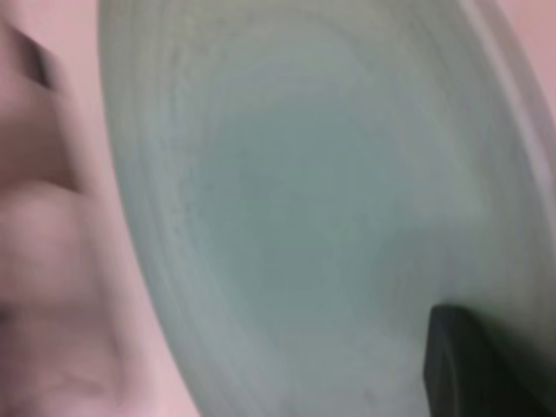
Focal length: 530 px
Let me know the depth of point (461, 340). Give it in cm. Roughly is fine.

11 centimetres.

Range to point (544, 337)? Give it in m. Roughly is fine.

0.11 metres.

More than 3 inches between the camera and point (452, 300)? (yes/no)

Yes.

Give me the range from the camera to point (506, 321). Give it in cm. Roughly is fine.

12 centimetres.

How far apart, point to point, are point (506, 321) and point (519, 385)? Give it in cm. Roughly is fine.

3 centimetres.

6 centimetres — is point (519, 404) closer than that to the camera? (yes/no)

No.

